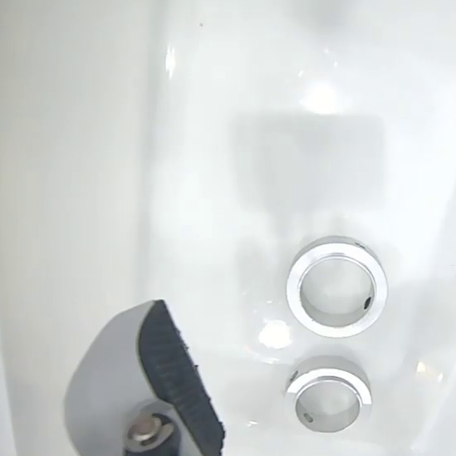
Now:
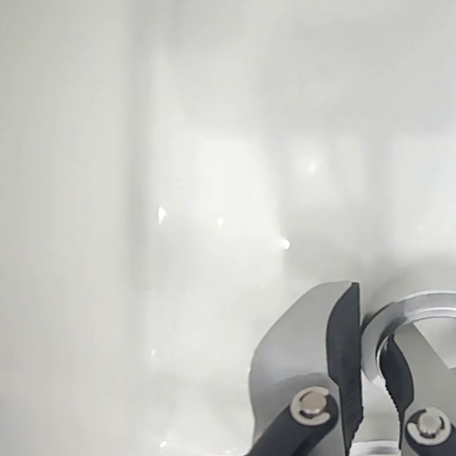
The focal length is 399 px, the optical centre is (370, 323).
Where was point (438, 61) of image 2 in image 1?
[302, 116]
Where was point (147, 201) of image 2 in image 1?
[149, 214]
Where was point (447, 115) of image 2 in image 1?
[313, 142]
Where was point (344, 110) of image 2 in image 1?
[258, 147]
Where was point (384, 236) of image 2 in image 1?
[294, 218]
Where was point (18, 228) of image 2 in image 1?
[66, 243]
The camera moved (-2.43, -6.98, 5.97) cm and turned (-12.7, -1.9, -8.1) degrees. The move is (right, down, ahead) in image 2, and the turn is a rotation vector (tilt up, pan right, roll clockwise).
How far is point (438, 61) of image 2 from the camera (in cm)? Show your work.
In image 1: (302, 116)
Lens distortion: too large to triangulate
Depth by eye ≈ 8.8 cm
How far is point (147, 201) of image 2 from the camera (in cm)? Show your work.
In image 1: (149, 214)
Lens distortion: too large to triangulate
Depth by eye ≈ 10.9 cm
